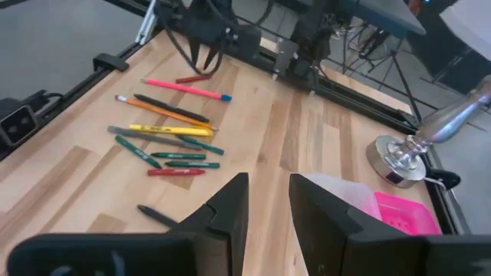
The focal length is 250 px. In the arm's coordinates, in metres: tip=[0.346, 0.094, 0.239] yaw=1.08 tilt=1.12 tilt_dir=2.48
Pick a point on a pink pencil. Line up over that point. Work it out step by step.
Pink pencil: pixel (225, 98)
Going straight down, the gripper lands: below the image
Gap right in the image ≈ 0.030 m
Gap up in the image ≈ 0.357 m
Image right, in the arm's axes = (cos(yaw), sin(yaw)) = (cos(1.08), sin(1.08)) = (0.471, 0.882)
Image up, in the arm's axes = (-sin(yaw), cos(yaw)) = (-0.882, 0.471)
Move = gap right × image right + gap up × image up = 0.030 × (0.471, 0.882) + 0.357 × (-0.882, 0.471) = (-0.301, 0.195) m
Goal = tip + move = (0.346, 0.094) + (-0.301, 0.195) = (0.045, 0.289) m
Distance to move = √((-0.301)² + 0.195²) = 0.359 m
Lined up before the move (within 0.02 m)? 0.359 ≥ 0.02, so no
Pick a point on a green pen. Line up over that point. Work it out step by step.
Green pen: pixel (120, 139)
Going straight down, the gripper lands: below the image
Gap right in the image ≈ -0.130 m
Gap up in the image ≈ 0.198 m
Image right, in the arm's axes = (cos(yaw), sin(yaw)) = (cos(1.08), sin(1.08)) = (0.471, 0.882)
Image up, in the arm's axes = (-sin(yaw), cos(yaw)) = (-0.882, 0.471)
Move = gap right × image right + gap up × image up = -0.130 × (0.471, 0.882) + 0.198 × (-0.882, 0.471) = (-0.236, -0.021) m
Goal = tip + move = (0.346, 0.094) + (-0.236, -0.021) = (0.110, 0.073) m
Distance to move = √((-0.236)² + (-0.021)²) = 0.237 m
Lined up before the move (within 0.02 m)? 0.237 ≥ 0.02, so no
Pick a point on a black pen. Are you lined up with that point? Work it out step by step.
Black pen: pixel (146, 99)
Going straight down, the gripper lands: below the image
Gap right in the image ≈ -0.116 m
Gap up in the image ≈ 0.295 m
Image right, in the arm's axes = (cos(yaw), sin(yaw)) = (cos(1.08), sin(1.08)) = (0.471, 0.882)
Image up, in the arm's axes = (-sin(yaw), cos(yaw)) = (-0.882, 0.471)
Move = gap right × image right + gap up × image up = -0.116 × (0.471, 0.882) + 0.295 × (-0.882, 0.471) = (-0.315, 0.037) m
Goal = tip + move = (0.346, 0.094) + (-0.315, 0.037) = (0.031, 0.131) m
Distance to move = √((-0.315)² + 0.037²) = 0.317 m
Lined up (within 0.02 m)? 0.317 ≥ 0.02, so no
